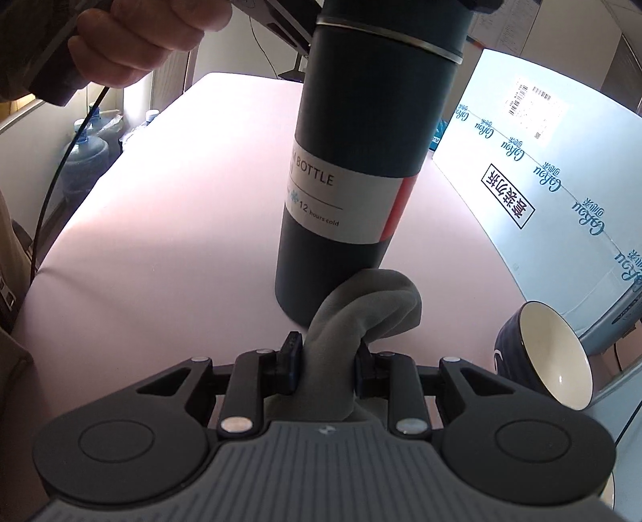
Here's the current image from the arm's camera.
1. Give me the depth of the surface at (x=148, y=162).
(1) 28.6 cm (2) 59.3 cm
(1) 28.6 cm
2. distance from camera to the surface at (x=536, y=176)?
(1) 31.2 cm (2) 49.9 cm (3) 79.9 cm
(1) 31.2 cm
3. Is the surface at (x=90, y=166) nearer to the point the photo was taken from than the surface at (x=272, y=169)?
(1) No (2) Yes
(1) No
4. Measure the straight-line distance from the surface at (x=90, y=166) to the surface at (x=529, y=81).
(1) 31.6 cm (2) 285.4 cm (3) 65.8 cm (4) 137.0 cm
(4) 137.0 cm
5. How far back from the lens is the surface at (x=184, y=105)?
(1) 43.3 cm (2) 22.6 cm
(1) 43.3 cm
